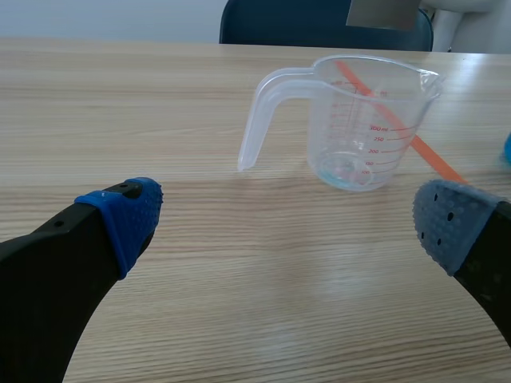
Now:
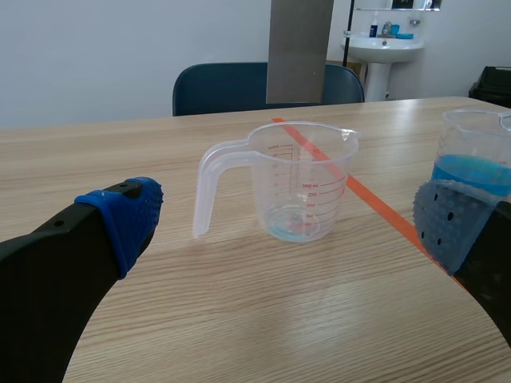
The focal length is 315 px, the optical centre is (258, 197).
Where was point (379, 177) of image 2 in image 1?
[442, 135]
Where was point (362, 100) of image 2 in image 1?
[430, 49]
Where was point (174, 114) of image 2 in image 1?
[221, 41]
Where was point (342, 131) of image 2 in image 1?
[421, 71]
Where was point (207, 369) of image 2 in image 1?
[246, 303]
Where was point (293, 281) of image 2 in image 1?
[340, 230]
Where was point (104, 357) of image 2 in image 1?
[144, 275]
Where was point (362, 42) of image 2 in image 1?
out of view
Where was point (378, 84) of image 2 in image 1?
[442, 36]
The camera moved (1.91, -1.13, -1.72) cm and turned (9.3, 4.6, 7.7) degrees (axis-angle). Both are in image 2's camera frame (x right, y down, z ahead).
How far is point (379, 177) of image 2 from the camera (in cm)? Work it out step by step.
Match in image 1: (442, 135)
Lens distortion: small
With the camera's turn undone = (442, 135) rotated by (-9.3, -4.6, -7.7) degrees = (400, 167)
Disparity in x = 400 - 379 = 21 px
Pixels from centre = 400 - 258 = 142 px
Depth = (focal length * move right - pixels from centre * move ahead) / disparity = (315 * 1.91 - 142 * (-1.72)) / 21 = (601.65 - (-244.24)) / 21 = 845.89 / 21 = 40.3 cm
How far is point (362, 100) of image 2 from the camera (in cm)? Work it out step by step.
Match in image 1: (430, 49)
Lens distortion: small
With the camera's turn undone = (430, 49) rotated by (-9.3, -4.6, -7.7) degrees = (373, 94)
Disparity in x = 373 - 362 = 11 px
Pixels from centre = 373 - 258 = 115 px
Depth = (focal length * move right - pixels from centre * move ahead) / disparity = (315 * 1.91 - 115 * (-1.72)) / 11 = (601.65 - (-197.8)) / 11 = 799.45 / 11 = 72.7 cm
